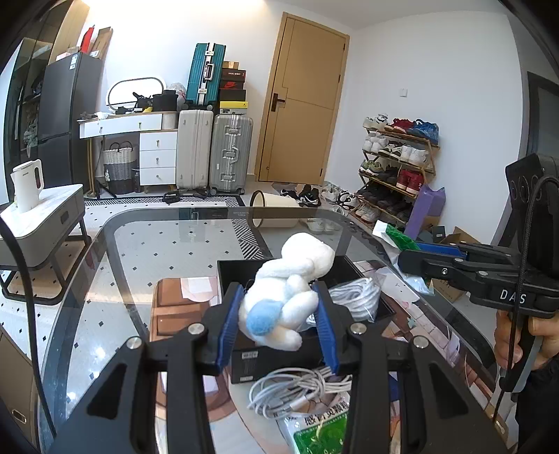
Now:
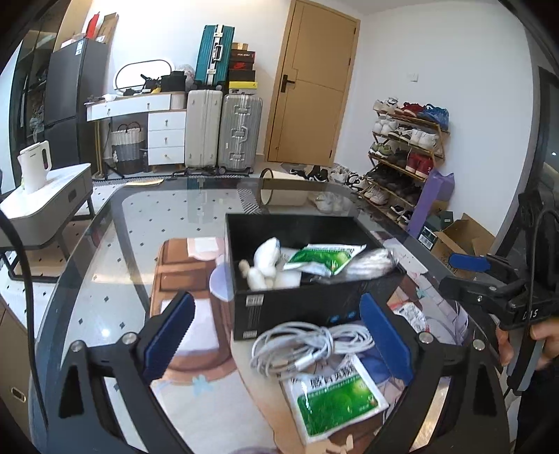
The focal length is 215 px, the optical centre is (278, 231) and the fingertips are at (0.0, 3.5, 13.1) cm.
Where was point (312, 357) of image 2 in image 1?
[306, 398]
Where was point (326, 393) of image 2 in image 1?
[320, 429]
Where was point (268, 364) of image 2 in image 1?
[265, 405]
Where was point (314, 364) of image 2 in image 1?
[308, 403]
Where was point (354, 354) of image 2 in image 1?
[345, 392]
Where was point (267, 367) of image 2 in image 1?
[265, 408]
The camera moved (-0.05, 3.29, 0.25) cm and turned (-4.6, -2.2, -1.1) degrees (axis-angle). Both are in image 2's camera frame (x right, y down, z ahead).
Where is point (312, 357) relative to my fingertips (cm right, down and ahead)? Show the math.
In image 1: (306, 398)
Lens distortion: too large to triangulate
Depth by eye ≈ 15.7 cm
Right of the camera ≈ 2.9 cm
Down from the camera ≈ 10.5 cm
From the fingertips = (right, down, depth) - fingertips = (2.9, 10.5, 15.7) - (0.0, 3.5, 13.1) = (2.9, 7.0, 2.6) cm
Between the fingers? no
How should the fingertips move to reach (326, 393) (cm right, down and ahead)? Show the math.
In image 1: (320, 429)
Lens distortion: too large to triangulate
Depth by eye ≈ 13.6 cm
Right of the camera ≈ 4.0 cm
Down from the camera ≈ 13.3 cm
From the fingertips = (right, down, depth) - fingertips = (4.0, 13.3, 13.6) - (0.0, 3.5, 13.1) = (4.0, 9.8, 0.5) cm
Between the fingers? no
